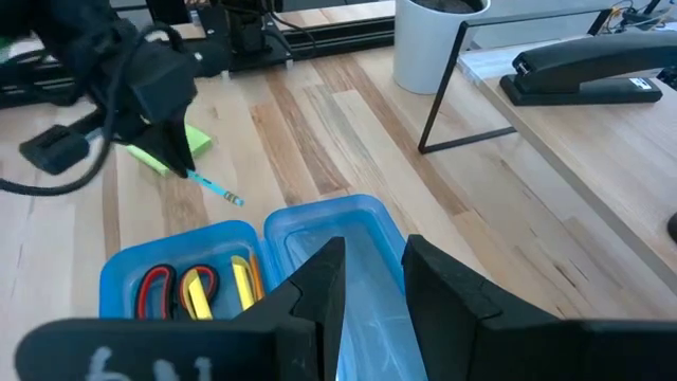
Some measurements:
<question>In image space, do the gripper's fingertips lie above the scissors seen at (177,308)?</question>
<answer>Yes.</answer>
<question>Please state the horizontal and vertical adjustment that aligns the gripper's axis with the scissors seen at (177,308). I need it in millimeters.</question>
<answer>161 mm left; 154 mm down.</answer>
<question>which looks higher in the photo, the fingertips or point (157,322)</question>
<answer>The fingertips.</answer>
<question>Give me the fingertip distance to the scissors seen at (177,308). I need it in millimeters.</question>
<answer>274 mm.</answer>
